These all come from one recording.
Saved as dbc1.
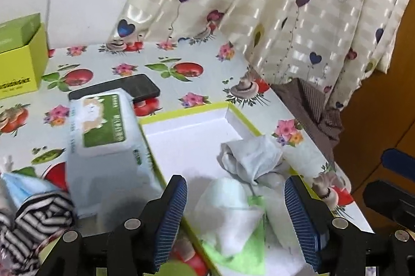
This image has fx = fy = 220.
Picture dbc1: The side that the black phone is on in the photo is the left.
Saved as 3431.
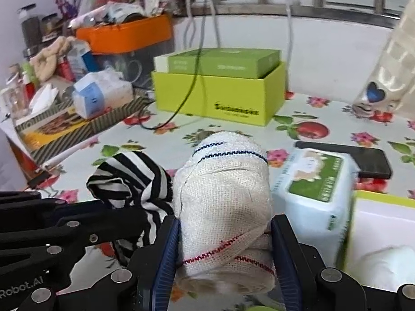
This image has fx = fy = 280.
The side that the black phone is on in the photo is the right.
